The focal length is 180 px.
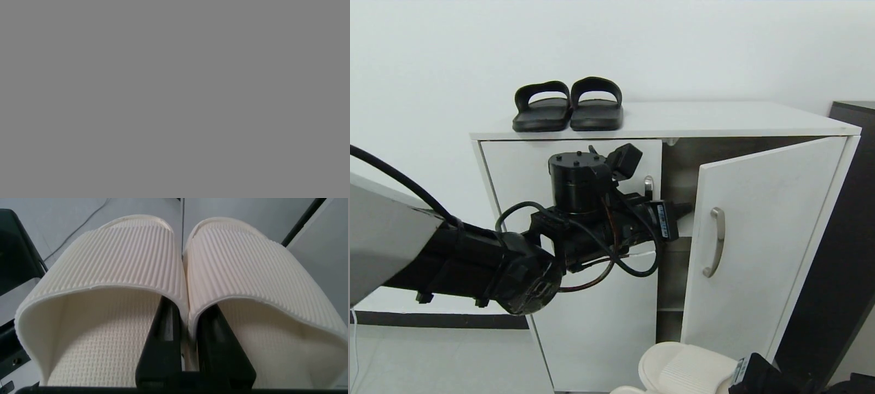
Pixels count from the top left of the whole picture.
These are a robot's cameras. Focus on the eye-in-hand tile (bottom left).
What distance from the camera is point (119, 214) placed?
982 millimetres
